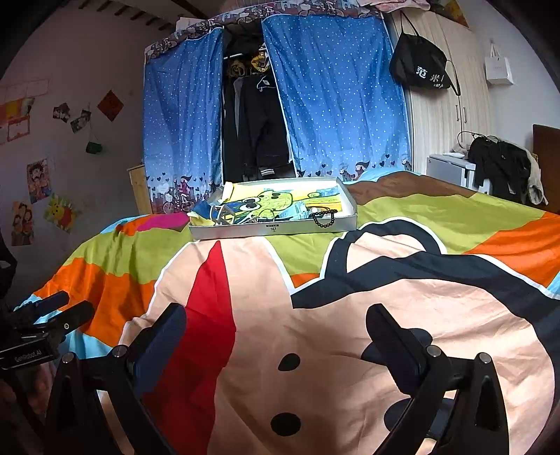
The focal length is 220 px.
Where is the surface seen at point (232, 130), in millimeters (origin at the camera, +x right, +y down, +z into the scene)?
(-241, -627, 1059)

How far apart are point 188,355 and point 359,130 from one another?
1.128m

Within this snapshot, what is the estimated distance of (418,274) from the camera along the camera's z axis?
29.4 cm

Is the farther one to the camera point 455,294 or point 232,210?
point 232,210

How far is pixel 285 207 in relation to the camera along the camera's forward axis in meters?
0.519

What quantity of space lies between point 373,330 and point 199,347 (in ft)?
0.854

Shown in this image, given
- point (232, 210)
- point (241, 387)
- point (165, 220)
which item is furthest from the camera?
point (165, 220)

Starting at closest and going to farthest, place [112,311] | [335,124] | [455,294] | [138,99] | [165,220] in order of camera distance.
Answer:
1. [455,294]
2. [112,311]
3. [165,220]
4. [335,124]
5. [138,99]

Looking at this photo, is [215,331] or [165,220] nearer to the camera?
[215,331]

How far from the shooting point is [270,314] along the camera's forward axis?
0.333m

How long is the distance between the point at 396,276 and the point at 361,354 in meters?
0.138

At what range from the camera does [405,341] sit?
70 millimetres

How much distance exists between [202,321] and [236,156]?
1009 millimetres

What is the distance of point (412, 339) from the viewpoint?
0.228 feet

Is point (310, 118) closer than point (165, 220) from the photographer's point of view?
No

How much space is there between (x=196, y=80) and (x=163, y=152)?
1.701ft

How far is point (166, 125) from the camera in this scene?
1109mm

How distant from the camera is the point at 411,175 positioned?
55.5 cm

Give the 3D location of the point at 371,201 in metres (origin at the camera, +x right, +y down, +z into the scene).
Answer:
(0.228, -0.103, 0.476)

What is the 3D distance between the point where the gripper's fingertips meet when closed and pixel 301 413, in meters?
0.141

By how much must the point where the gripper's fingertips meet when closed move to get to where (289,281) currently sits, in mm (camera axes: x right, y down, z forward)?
(20, 27, 229)

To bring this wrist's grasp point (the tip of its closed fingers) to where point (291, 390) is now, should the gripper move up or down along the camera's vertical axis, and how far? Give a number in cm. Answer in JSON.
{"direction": "down", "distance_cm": 12.2}

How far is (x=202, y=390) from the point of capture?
0.186 meters

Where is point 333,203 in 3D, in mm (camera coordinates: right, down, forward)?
(141, -100, 512)

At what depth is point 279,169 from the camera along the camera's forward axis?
4.182 feet

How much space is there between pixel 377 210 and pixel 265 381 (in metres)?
0.411

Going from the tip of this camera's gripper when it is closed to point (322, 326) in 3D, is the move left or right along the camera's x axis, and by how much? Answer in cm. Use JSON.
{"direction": "right", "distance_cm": 6.6}
